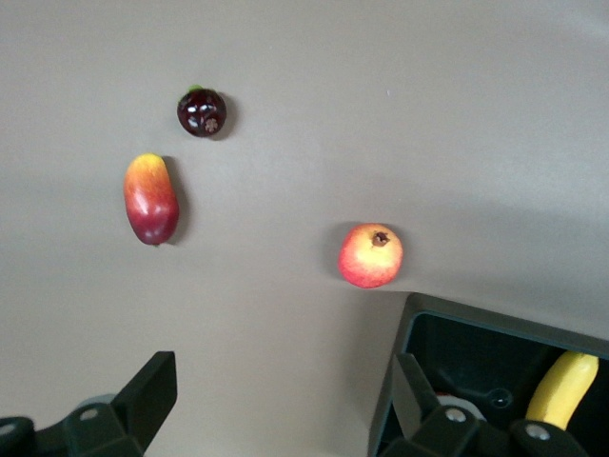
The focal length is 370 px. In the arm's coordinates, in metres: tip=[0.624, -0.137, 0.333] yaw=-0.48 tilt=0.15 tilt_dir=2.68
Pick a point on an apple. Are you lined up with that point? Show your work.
Apple: pixel (371, 254)
Where the gripper would land: (337, 255)
Gap right in the image: about 0.044 m
Gap up in the image: about 0.013 m
Image right, in the arm's axes = (cos(yaw), sin(yaw)) = (cos(-0.48), sin(-0.48)) = (0.887, -0.462)
Image up, in the arm's axes = (-sin(yaw), cos(yaw)) = (0.462, 0.887)
Move = gap right * image right + gap up * image up = 0.044 * (0.887, -0.462) + 0.013 * (0.462, 0.887) = (0.045, -0.009) m
New position = tip + move = (0.624, -0.137) + (0.045, -0.009) = (0.669, -0.146) m
Distance to move = sqrt(0.045^2 + (-0.009)^2) = 0.046 m
Lined up (within 0.02 m)? 0.046 >= 0.02, so no
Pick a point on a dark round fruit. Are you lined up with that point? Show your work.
Dark round fruit: pixel (202, 109)
Where the gripper would land: (337, 255)
Gap right in the image: about -0.159 m
Gap up in the image: about 0.188 m
Image right, in the arm's axes = (cos(yaw), sin(yaw)) = (cos(-0.48), sin(-0.48)) = (0.887, -0.462)
Image up, in the arm's axes = (-sin(yaw), cos(yaw)) = (0.462, 0.887)
Move = gap right * image right + gap up * image up = -0.159 * (0.887, -0.462) + 0.188 * (0.462, 0.887) = (-0.054, 0.240) m
New position = tip + move = (0.624, -0.137) + (-0.054, 0.240) = (0.570, 0.103) m
Distance to move = sqrt((-0.054)^2 + 0.240^2) = 0.246 m
Lined up (within 0.02 m)? 0.246 >= 0.02, so no
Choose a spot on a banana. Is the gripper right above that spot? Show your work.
Banana: pixel (567, 380)
Where the gripper would land: (337, 255)
Gap right in the image: about 0.275 m
Gap up in the image: about -0.142 m
Image right, in the arm's axes = (cos(yaw), sin(yaw)) = (cos(-0.48), sin(-0.48)) = (0.887, -0.462)
Image up, in the arm's axes = (-sin(yaw), cos(yaw)) = (0.462, 0.887)
Move = gap right * image right + gap up * image up = 0.275 * (0.887, -0.462) + (-0.142) * (0.462, 0.887) = (0.178, -0.253) m
New position = tip + move = (0.624, -0.137) + (0.178, -0.253) = (0.802, -0.390) m
Distance to move = sqrt(0.178^2 + (-0.253)^2) = 0.309 m
Lined up (within 0.02 m)? 0.309 >= 0.02, so no
